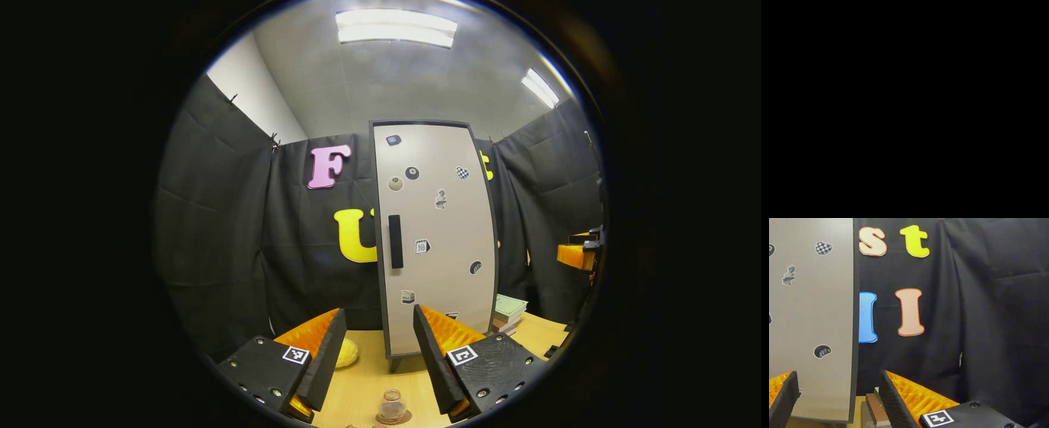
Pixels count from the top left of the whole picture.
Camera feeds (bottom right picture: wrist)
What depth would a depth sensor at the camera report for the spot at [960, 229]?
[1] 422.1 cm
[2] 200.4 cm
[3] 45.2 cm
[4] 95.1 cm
4
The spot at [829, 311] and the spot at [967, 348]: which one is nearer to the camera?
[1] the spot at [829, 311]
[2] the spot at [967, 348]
1
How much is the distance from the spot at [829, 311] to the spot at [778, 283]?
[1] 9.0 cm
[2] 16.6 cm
2
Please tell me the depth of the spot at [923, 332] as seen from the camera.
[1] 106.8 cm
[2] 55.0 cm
1
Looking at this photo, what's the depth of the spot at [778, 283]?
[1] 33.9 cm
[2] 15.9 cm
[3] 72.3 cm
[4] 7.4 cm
1
